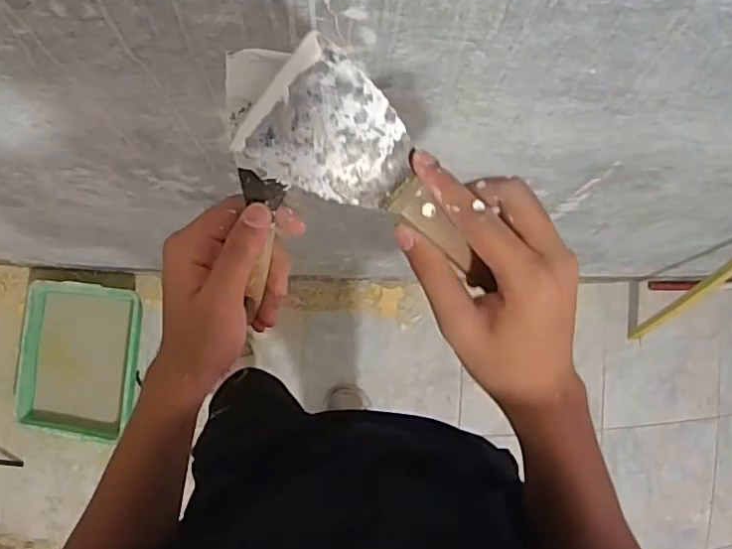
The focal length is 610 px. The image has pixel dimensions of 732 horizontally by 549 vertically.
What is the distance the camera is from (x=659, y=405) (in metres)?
1.517

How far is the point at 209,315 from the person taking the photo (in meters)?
0.356

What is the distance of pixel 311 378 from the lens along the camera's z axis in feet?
4.974

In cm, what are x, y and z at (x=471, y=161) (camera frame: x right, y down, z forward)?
(11.8, -12.1, 66.0)

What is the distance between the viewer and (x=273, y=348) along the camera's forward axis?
1.491m

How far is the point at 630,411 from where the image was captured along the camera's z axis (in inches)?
60.03

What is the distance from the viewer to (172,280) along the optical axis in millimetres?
365

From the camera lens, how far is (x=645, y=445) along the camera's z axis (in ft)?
4.956

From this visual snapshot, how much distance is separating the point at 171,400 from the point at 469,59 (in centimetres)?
33.6

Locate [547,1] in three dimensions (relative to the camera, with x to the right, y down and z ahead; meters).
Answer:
(0.132, -0.180, 0.377)

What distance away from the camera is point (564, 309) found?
0.335m

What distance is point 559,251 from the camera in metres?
0.329

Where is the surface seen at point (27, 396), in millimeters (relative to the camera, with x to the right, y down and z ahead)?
(-850, 336, 1380)
